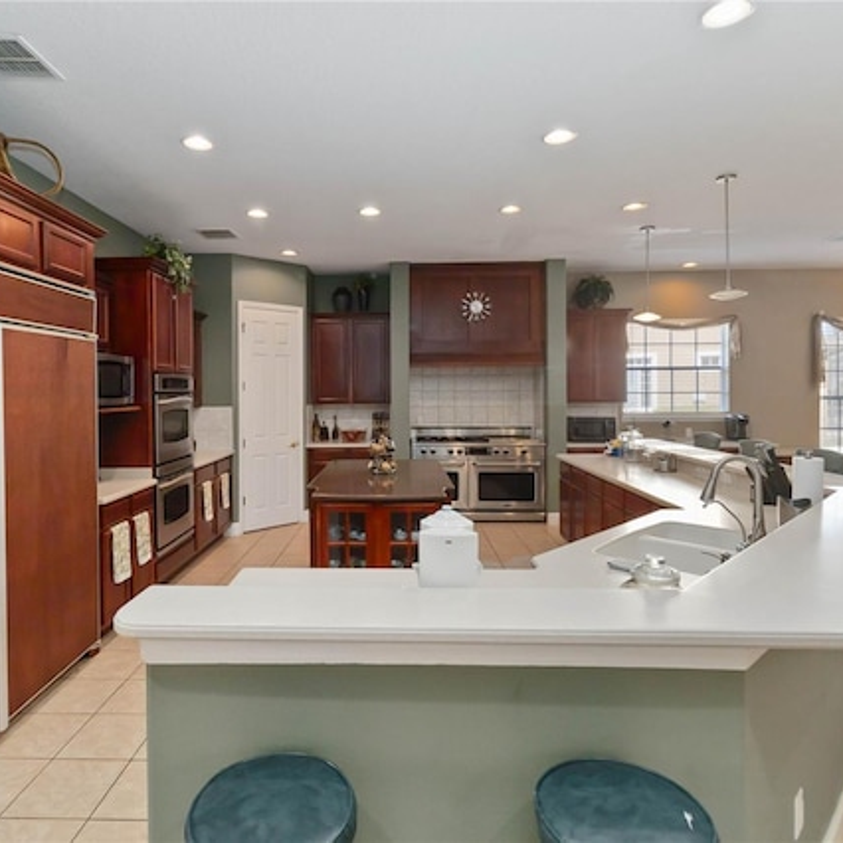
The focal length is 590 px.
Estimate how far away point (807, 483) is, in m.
2.43
